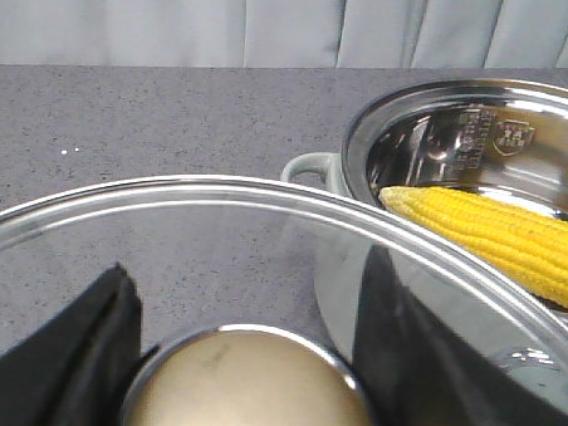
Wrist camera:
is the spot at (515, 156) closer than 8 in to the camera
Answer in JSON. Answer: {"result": false}
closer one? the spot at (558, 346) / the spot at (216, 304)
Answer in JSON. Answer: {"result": "spot at (558, 346)"}
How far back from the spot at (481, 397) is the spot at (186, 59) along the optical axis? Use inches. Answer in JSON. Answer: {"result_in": 25.7}
